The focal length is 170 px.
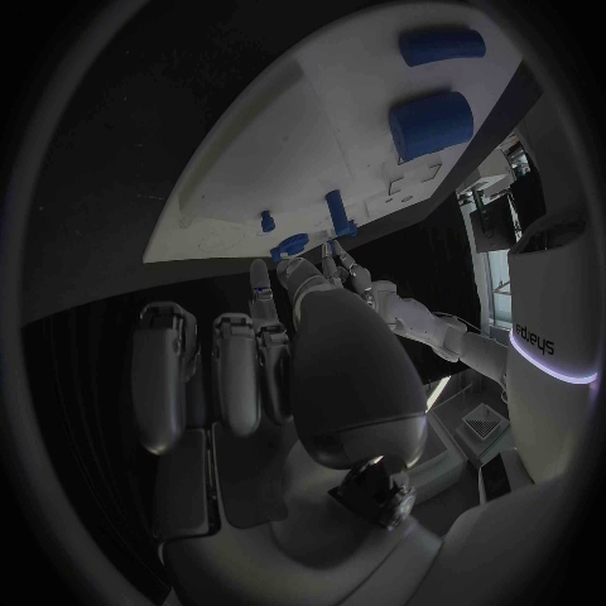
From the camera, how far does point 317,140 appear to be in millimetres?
89

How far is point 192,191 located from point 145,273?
17.8cm

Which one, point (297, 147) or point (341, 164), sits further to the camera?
point (341, 164)

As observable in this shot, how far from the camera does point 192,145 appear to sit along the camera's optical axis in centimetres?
7.8

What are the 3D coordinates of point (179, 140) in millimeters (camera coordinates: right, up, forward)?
(-71, 78, 69)

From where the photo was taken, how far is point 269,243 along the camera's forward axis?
0.29 meters

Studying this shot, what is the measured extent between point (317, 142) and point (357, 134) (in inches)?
1.78

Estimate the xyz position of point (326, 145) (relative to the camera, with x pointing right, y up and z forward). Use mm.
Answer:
(19, 84, 96)

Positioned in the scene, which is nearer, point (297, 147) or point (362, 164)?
point (297, 147)

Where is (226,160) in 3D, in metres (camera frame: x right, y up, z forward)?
(-0.040, 0.064, 0.078)

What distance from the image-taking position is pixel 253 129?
67 millimetres

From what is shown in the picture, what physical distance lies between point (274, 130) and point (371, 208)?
0.843 feet

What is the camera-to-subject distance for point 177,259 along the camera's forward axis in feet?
0.62

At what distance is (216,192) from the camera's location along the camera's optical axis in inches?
3.89

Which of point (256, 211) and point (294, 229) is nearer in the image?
point (256, 211)

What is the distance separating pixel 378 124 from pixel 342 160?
3.9cm

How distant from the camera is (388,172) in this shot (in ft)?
0.50

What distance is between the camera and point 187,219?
13.1cm

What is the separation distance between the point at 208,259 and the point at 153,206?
0.499 feet

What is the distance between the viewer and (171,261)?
0.638 feet

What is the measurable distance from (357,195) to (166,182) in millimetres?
227

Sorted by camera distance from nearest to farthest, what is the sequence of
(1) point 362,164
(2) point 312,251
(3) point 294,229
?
(1) point 362,164 < (3) point 294,229 < (2) point 312,251

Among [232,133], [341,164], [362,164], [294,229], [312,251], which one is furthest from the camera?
[312,251]
